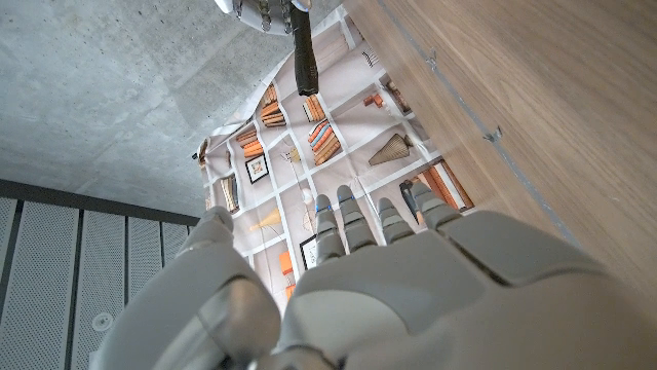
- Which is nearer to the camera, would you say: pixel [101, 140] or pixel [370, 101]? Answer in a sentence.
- Pixel [101, 140] and pixel [370, 101] differ in depth, and the closer of them is pixel [370, 101].
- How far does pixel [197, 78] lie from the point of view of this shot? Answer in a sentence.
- The distance between the lens and pixel [197, 78] is 94.3 centimetres.
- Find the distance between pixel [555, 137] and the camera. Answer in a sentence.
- Measured from the camera, pixel [555, 137] is 23.5 centimetres away.
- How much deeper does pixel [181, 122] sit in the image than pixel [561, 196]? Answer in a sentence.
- The camera's distance to pixel [181, 122] is greater than its distance to pixel [561, 196] by 81.1 centimetres.
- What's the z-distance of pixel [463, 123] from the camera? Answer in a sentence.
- The camera's distance to pixel [463, 123] comes out to 41.6 centimetres.
